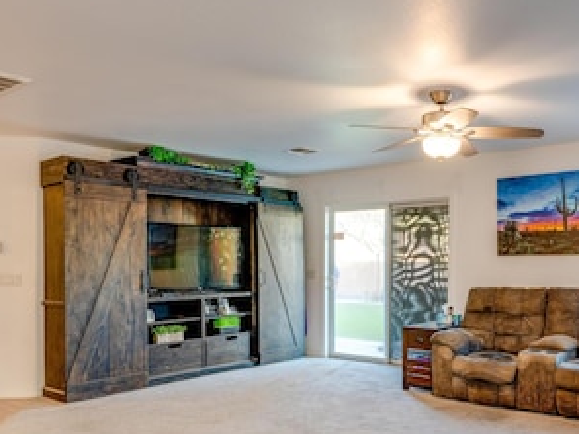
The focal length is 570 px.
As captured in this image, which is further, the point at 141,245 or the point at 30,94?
the point at 141,245

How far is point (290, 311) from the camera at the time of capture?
7227 mm

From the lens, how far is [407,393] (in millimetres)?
5140

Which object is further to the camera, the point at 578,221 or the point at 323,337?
the point at 323,337

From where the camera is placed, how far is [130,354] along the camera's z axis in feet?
18.7

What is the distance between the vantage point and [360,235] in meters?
7.28

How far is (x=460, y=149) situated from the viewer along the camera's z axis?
408 cm

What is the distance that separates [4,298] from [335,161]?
11.7ft

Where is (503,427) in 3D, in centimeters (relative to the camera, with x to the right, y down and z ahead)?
(160, 157, 395)

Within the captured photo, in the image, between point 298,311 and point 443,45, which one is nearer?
point 443,45

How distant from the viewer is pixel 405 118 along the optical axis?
4540 millimetres

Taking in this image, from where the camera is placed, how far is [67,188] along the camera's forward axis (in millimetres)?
5445

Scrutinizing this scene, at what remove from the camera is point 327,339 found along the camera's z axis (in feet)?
24.1

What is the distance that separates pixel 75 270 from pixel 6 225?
82 centimetres

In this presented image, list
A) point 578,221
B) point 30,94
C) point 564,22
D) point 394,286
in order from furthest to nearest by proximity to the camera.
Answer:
point 394,286
point 578,221
point 30,94
point 564,22

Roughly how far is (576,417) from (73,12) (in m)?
4.24

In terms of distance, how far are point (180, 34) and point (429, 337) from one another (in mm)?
3629

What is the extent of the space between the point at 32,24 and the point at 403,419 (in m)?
3.51

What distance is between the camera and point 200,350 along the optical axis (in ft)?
20.9

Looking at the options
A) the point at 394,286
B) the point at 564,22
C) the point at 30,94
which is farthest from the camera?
the point at 394,286

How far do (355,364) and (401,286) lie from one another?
111cm

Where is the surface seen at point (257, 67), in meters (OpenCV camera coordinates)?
(-0.16, -0.87, 3.53)

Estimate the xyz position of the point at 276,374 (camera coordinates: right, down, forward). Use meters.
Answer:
(-0.11, 1.75, 6.25)
